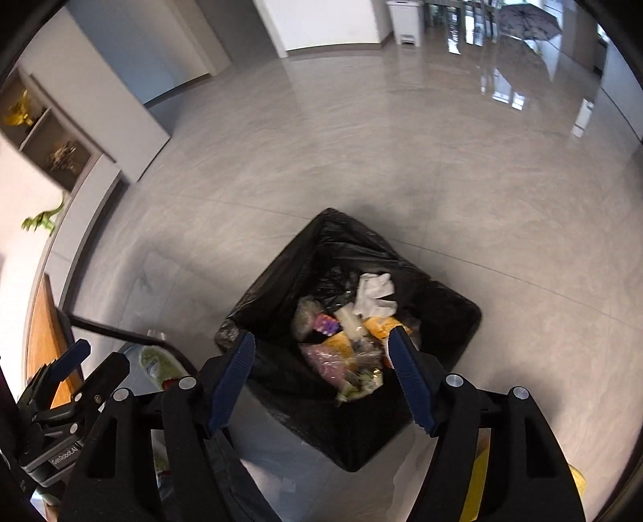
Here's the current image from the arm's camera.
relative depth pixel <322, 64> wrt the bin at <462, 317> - 79 centimetres
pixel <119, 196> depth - 120 centimetres
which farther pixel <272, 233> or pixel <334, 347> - pixel <272, 233>
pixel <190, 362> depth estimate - 63 centimetres
